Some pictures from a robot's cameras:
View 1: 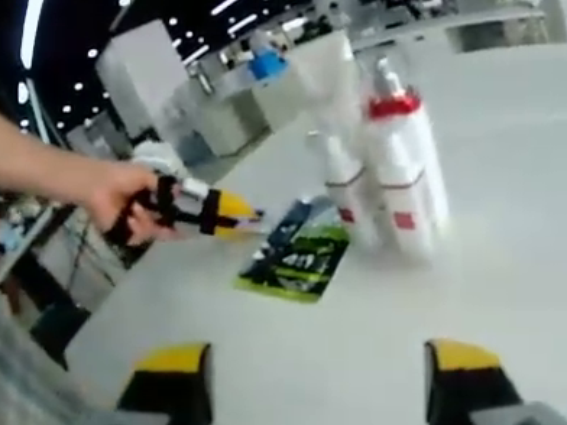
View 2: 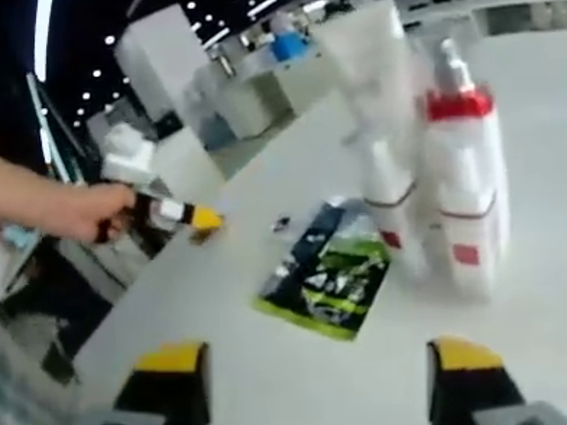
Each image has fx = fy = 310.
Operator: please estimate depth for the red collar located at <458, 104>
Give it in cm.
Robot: About 12.3 cm from the camera.
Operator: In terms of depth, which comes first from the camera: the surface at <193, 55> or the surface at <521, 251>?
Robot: The nearer one is the surface at <521, 251>.
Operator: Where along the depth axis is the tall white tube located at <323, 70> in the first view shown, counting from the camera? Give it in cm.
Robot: Approximately 20.4 cm.
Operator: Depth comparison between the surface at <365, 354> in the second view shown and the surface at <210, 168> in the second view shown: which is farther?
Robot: It would be the surface at <210, 168> in the second view shown.
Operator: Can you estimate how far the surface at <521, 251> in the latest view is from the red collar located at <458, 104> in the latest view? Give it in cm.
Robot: They're about 13.7 cm apart.
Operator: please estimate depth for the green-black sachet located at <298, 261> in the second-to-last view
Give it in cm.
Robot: 31.0 cm from the camera.
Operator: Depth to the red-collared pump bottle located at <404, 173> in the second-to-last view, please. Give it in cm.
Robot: The camera is 18.1 cm from the red-collared pump bottle located at <404, 173> in the second-to-last view.
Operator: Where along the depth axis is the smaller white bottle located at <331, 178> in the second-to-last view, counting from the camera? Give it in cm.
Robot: 22.8 cm from the camera.
